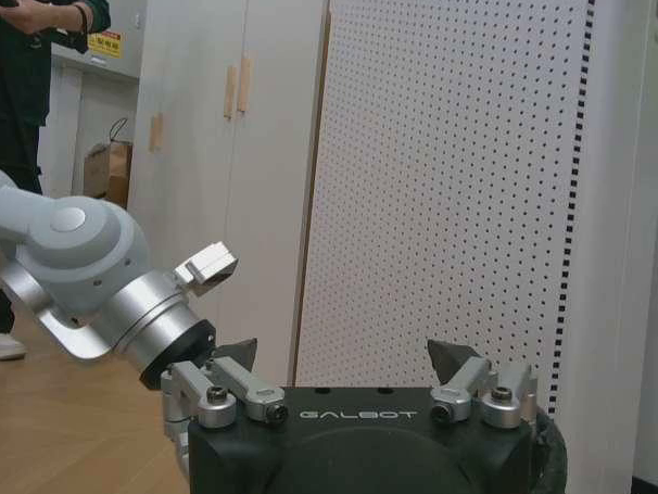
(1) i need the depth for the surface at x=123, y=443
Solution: 908 mm from the camera.
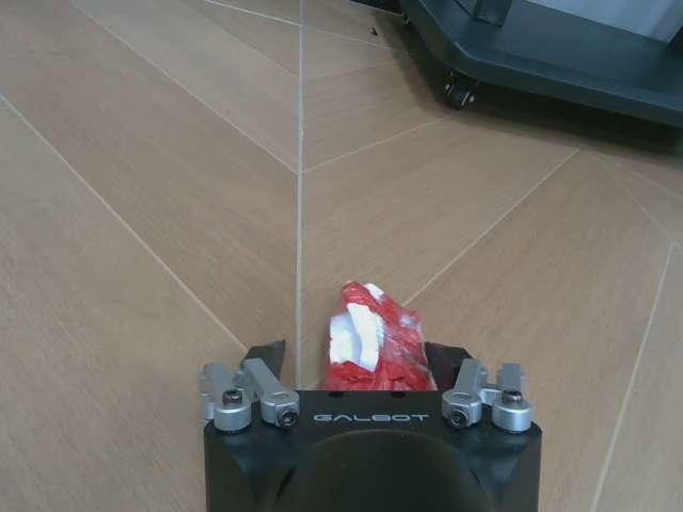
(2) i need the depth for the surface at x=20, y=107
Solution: 276 mm from the camera.
